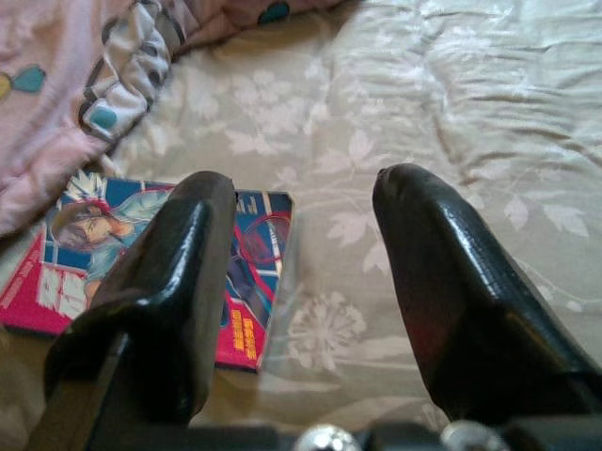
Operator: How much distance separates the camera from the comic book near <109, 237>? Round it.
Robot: 32 cm.
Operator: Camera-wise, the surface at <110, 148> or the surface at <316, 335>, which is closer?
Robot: The surface at <316, 335>.
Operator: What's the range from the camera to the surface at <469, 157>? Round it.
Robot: 39 cm.
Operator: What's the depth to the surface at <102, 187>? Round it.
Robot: 35 cm.
